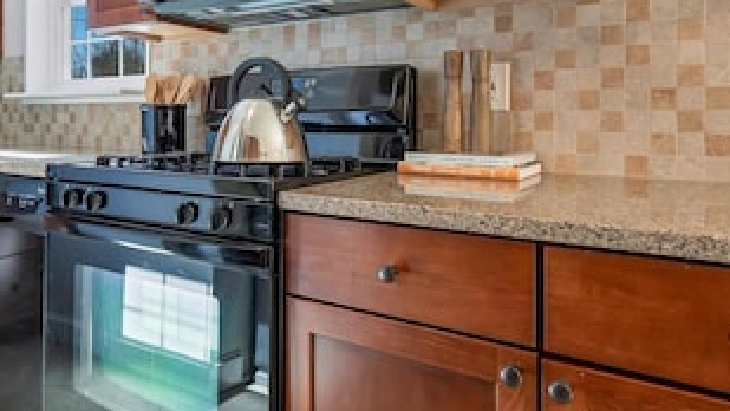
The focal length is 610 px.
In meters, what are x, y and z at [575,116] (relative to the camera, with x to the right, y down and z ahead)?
(0.51, -0.23, 1.56)

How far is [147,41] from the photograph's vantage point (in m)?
2.28

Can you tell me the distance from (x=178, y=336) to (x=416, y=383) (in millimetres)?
574

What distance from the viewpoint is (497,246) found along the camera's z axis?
972 mm

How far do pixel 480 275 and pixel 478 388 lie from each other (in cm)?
18

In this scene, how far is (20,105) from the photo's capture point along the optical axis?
2.84 metres

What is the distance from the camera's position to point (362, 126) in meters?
1.74

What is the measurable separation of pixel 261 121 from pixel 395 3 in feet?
1.90

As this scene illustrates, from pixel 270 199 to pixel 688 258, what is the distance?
0.69 m

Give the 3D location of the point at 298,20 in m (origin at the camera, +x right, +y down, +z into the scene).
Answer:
(-0.22, -0.60, 1.91)

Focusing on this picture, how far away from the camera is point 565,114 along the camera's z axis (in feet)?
5.14

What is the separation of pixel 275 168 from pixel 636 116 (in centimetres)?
86

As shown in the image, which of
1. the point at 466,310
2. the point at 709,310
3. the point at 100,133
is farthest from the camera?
the point at 100,133

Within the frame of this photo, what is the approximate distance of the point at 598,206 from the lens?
1055 mm

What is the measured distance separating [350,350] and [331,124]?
2.67 feet

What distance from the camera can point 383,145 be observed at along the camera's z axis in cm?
172

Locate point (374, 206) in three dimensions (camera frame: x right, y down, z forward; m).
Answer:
(0.01, 0.00, 1.06)

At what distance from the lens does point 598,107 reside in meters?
1.53

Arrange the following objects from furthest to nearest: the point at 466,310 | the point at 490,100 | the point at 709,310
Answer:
the point at 490,100 > the point at 466,310 > the point at 709,310

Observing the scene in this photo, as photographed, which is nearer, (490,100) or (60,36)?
(490,100)

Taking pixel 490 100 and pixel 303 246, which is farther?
pixel 490 100

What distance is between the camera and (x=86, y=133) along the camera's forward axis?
101 inches

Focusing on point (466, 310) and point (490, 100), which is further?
point (490, 100)
